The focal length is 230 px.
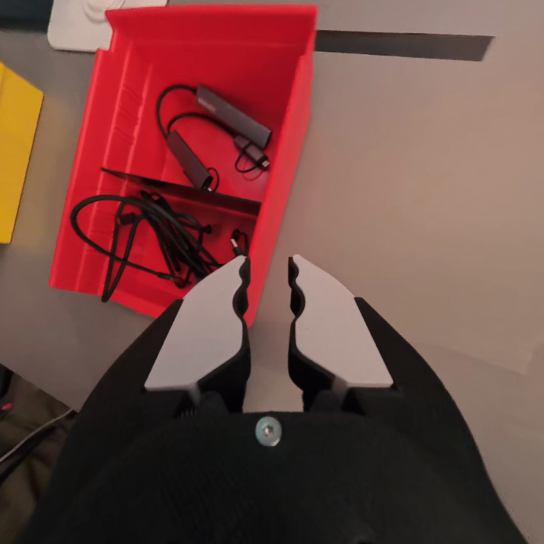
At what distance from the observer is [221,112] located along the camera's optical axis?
0.902 feet

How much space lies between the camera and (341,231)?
0.863ft

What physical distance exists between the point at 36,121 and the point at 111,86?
0.282 m

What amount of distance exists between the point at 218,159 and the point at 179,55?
0.345 ft

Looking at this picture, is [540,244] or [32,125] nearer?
[540,244]

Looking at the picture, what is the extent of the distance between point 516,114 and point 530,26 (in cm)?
8.2

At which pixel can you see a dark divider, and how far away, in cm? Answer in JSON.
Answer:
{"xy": [188, 191], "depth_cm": 24.5}

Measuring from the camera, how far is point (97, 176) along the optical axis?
0.252 meters

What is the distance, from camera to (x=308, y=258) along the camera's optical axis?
273 mm

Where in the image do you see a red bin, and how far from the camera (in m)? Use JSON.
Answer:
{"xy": [212, 32], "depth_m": 0.210}

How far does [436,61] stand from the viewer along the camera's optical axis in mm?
238

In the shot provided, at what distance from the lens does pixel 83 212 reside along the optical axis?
249mm

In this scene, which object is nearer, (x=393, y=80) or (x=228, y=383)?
(x=228, y=383)

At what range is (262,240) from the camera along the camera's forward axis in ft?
0.653

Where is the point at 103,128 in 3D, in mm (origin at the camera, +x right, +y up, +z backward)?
(-180, 154, -244)

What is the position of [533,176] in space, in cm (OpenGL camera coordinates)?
(24.9, 9.1, -21.8)

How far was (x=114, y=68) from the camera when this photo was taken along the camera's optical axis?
0.238 m

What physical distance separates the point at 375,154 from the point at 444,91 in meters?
0.087

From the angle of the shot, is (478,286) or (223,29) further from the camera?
(478,286)
